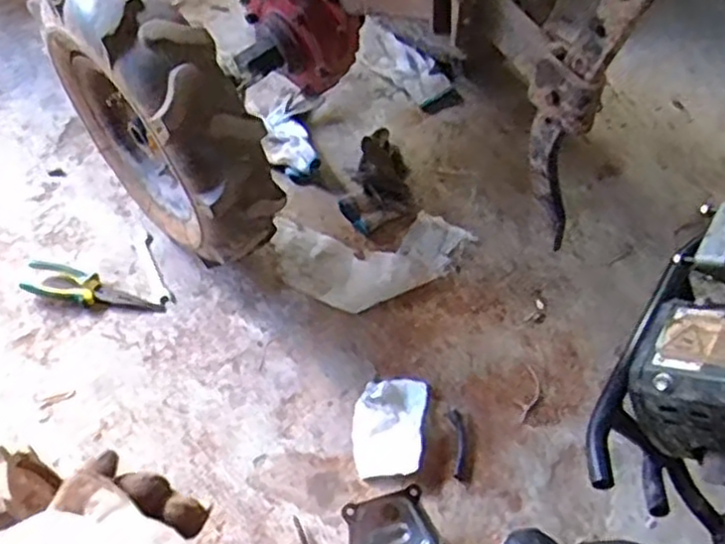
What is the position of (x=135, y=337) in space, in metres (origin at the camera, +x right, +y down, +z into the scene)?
(-0.350, 0.100, 1.140)

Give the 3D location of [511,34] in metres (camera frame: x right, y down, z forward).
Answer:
(0.158, -0.251, 0.781)

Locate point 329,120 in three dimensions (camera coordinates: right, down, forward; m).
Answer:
(-0.062, -0.283, 1.380)

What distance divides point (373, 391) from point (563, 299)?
39.3 cm

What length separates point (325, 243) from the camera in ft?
4.202

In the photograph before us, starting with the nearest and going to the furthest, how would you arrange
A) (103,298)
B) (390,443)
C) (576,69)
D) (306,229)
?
(576,69) → (390,443) → (103,298) → (306,229)

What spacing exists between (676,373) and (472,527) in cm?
53.2

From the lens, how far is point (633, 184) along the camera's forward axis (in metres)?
1.485

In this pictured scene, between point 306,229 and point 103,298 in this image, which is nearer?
point 103,298

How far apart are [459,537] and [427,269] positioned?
442mm

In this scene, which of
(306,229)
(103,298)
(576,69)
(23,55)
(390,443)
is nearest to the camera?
(576,69)

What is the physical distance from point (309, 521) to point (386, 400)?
0.204 meters

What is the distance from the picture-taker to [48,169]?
1.309 metres

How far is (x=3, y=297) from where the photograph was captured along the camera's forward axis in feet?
3.781

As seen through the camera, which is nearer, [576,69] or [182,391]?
[576,69]

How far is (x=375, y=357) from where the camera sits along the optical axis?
45.47 inches

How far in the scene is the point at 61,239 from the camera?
1223 millimetres

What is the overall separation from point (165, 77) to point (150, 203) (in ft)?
1.288

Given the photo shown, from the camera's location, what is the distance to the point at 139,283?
119.5 cm

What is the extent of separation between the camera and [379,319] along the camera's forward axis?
3.923ft

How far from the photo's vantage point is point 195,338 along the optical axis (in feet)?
3.784

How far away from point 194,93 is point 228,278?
0.445 meters

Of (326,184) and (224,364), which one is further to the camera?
(326,184)
